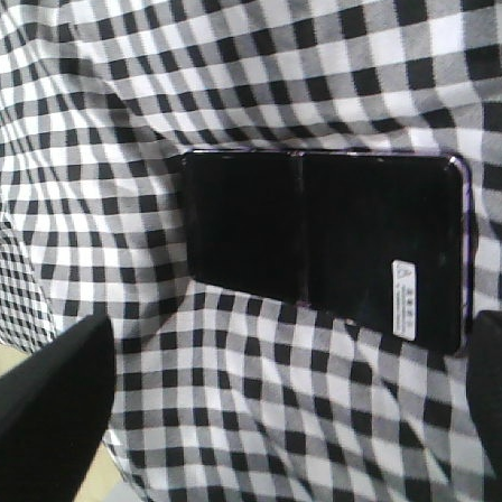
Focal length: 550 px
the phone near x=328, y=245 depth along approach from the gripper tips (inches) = 5.0
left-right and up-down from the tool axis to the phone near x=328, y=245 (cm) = right 1.5 and down 3.1
